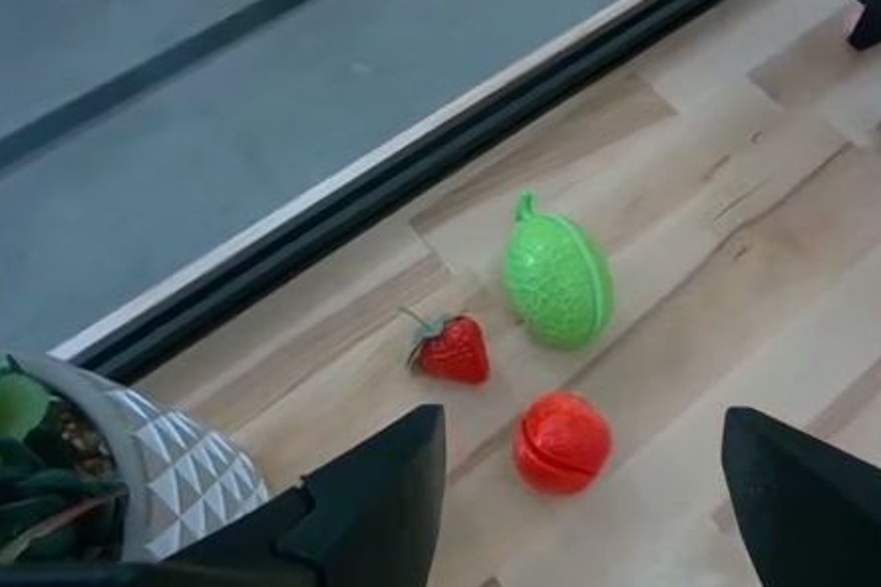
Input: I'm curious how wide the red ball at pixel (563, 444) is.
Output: 4.5 cm
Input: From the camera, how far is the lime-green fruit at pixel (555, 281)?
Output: 30.3 cm
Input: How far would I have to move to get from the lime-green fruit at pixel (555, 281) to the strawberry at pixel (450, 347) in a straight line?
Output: 5.8 cm
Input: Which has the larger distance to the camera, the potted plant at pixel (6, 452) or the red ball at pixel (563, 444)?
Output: The red ball
